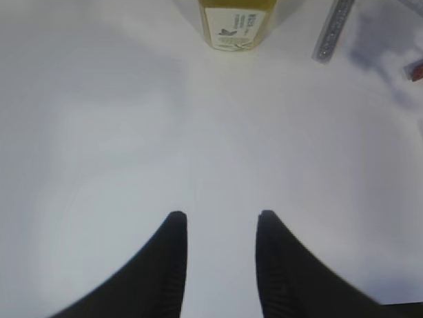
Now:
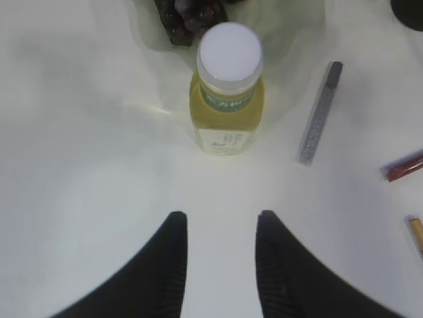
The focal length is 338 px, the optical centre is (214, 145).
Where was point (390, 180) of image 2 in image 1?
[414, 79]
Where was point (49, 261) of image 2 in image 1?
[54, 159]
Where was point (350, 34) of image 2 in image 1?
out of view
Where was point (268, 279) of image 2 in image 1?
on the gripper
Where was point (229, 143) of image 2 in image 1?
[239, 30]
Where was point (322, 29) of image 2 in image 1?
out of view
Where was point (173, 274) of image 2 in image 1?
on the gripper
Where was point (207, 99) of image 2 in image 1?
out of view
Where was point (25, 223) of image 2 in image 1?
[25, 120]
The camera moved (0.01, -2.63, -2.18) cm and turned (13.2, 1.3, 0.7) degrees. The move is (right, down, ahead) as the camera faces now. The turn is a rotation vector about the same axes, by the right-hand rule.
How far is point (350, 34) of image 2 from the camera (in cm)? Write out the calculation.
Match in image 1: out of view, so can't triangulate
Estimated depth ≈ 42.4 cm
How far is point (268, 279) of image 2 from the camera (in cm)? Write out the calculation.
Match in image 1: it moves with the camera, so can't triangulate
Estimated depth ≈ 9.8 cm
